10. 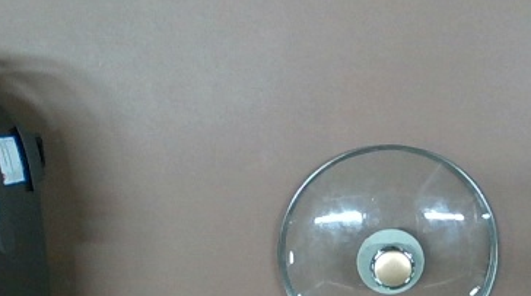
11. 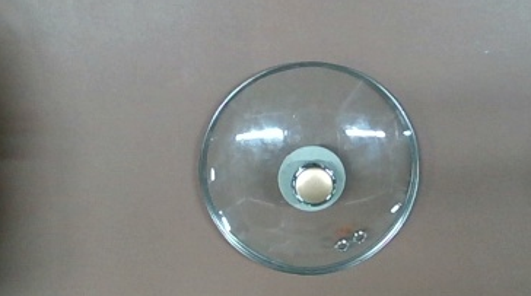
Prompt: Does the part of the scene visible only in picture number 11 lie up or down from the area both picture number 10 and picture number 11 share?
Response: Down

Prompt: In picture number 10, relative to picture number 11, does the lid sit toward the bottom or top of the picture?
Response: Bottom

